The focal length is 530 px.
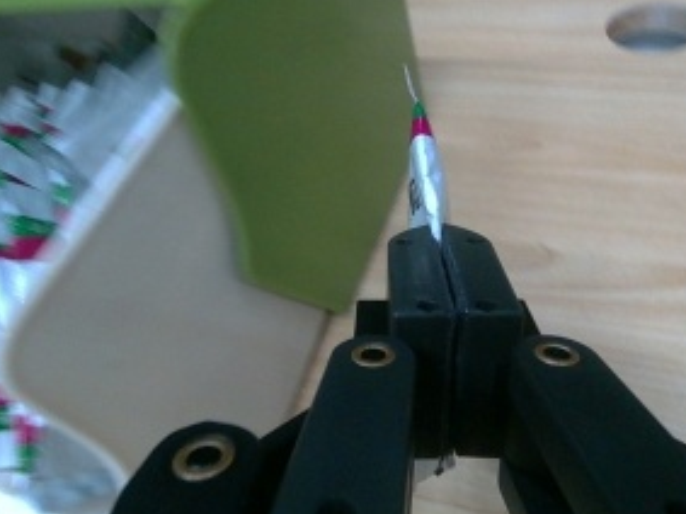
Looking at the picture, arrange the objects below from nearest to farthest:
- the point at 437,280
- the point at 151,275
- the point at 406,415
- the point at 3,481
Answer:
the point at 406,415, the point at 437,280, the point at 151,275, the point at 3,481

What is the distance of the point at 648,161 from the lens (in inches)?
8.51

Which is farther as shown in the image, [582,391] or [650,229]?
[650,229]

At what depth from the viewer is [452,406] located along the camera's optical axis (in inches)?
3.24

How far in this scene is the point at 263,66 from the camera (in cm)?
13.7

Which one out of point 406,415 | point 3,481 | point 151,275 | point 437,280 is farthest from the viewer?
point 3,481

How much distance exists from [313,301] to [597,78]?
0.621ft

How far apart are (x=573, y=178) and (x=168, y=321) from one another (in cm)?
17.8

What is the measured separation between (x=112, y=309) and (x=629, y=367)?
0.154 metres

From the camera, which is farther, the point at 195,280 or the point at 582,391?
the point at 195,280

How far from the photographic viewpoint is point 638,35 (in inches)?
10.81

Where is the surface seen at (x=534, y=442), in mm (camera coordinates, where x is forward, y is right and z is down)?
(68, 25, 25)

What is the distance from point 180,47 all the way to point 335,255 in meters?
0.098

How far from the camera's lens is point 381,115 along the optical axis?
0.702ft

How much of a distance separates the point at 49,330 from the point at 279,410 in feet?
0.326

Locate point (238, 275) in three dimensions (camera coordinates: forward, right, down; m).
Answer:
(0.148, -0.028, 0.005)

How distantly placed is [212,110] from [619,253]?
0.156 meters

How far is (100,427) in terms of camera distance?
0.112 m

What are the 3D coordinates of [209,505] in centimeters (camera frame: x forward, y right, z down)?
(5.2, -1.3, 2.4)

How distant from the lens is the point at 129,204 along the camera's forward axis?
109mm

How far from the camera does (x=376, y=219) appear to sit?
0.226 metres

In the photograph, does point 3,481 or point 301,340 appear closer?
point 3,481

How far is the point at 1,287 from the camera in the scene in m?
0.142
